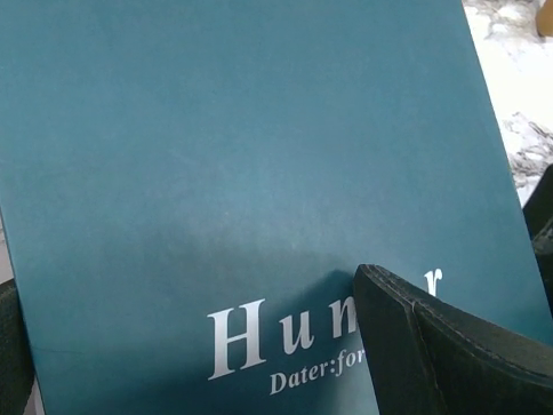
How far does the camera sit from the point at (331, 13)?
About 6.4 in.
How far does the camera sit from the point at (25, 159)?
About 4.7 in.
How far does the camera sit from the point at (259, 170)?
About 5.8 in.
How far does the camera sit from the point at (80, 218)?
About 4.9 in.
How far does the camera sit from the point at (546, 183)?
About 9.4 in.
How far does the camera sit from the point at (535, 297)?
About 7.5 in.
